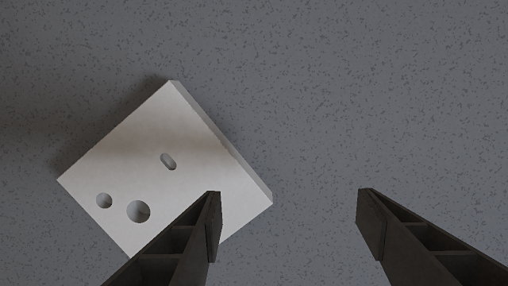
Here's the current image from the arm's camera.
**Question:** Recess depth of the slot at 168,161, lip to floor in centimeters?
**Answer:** 0.4 centimeters

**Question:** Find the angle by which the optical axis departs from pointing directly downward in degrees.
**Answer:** 10 deg

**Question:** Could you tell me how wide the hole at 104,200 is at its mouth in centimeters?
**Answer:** 1.0 centimeters

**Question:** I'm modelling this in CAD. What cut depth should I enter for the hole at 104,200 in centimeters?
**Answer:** 0.8 centimeters

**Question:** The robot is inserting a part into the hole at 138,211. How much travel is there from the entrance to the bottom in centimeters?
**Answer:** 1.4 centimeters

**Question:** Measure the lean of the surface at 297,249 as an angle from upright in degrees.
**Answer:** 90 deg

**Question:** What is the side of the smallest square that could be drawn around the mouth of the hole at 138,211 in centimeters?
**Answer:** 1.5 centimeters

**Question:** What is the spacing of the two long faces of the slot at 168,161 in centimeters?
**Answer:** 0.6 centimeters

